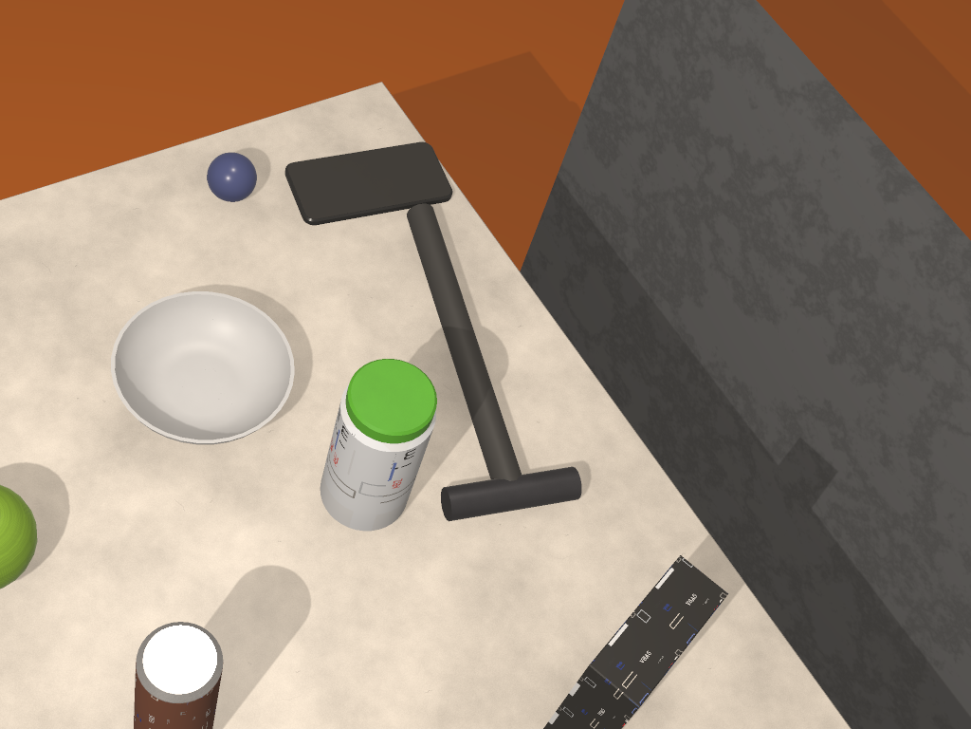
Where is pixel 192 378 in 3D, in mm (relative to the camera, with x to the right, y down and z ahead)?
(-234, 11, 1154)

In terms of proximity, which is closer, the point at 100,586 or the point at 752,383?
the point at 100,586

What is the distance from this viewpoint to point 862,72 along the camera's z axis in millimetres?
2471

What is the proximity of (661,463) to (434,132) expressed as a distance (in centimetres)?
68.3

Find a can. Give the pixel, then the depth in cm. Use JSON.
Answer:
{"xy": [177, 678], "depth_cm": 88.5}

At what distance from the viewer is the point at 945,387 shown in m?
1.333

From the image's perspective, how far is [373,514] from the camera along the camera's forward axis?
108.9 centimetres

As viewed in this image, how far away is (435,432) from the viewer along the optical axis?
1.179m

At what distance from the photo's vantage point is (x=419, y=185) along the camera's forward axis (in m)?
1.308

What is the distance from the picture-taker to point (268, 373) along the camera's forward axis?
1.160m

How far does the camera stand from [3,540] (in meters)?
0.983

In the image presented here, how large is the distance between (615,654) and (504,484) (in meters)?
0.254

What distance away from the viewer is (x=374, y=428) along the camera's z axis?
995 mm

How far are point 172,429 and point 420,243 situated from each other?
0.922ft

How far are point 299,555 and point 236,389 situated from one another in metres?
0.151

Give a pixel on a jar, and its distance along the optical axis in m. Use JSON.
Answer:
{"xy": [377, 443], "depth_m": 1.008}

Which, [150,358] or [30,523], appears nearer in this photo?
[30,523]

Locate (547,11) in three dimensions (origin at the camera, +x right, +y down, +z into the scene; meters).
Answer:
(0.103, -0.582, 2.386)
